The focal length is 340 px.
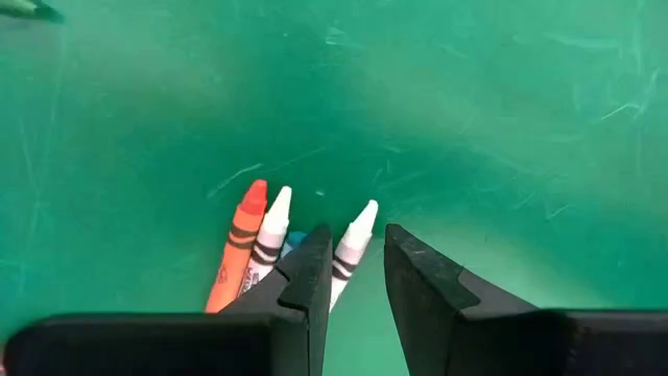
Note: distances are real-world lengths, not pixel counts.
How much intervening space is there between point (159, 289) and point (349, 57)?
3.85 inches

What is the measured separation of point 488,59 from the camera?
101 mm

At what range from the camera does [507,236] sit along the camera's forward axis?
11.6 centimetres

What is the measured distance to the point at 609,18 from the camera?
100 millimetres

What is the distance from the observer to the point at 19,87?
9.6cm

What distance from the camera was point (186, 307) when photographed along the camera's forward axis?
0.12m

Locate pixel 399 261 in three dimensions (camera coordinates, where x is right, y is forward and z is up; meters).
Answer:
(0.018, 0.087, -0.019)

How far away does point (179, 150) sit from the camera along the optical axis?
10.3 centimetres

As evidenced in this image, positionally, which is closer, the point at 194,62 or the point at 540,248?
the point at 194,62

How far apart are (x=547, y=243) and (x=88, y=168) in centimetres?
15.3

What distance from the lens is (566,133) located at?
0.353 ft

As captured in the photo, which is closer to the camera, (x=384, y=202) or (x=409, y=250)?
(x=409, y=250)

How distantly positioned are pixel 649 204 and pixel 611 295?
3.6 centimetres

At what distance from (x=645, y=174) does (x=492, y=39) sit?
72 mm

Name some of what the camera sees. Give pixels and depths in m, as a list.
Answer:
- green mat (479, 124): 0.106 m
- white crayon (354, 242): 0.111 m
- orange crayon (238, 242): 0.104 m

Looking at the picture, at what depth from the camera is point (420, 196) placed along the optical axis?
0.11 metres

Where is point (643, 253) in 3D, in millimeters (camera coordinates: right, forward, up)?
(112, 120, -24)
